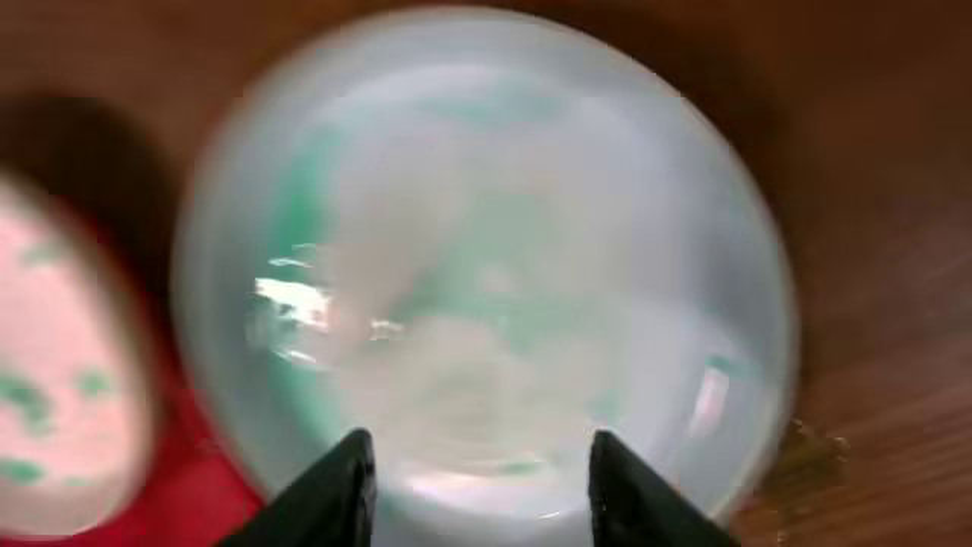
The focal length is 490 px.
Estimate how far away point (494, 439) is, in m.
0.170
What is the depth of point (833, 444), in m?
0.144
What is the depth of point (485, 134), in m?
0.149
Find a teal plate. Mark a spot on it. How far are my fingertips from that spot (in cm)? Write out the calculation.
Where the fingertips would meet: at (480, 452), depth ≈ 9.5 cm
Teal plate: at (486, 259), depth ≈ 15.7 cm
Ahead = object depth − fingertip depth = 15.7 − 9.5 = 6.2 cm
Right of the fingertips ≈ 0.2 cm
Down from the fingertips ≈ -3.9 cm
Straight-line distance = √(ahead² + right² + down²) = √(6.2² + 0.2² + (-3.9)²) = 7.3 cm
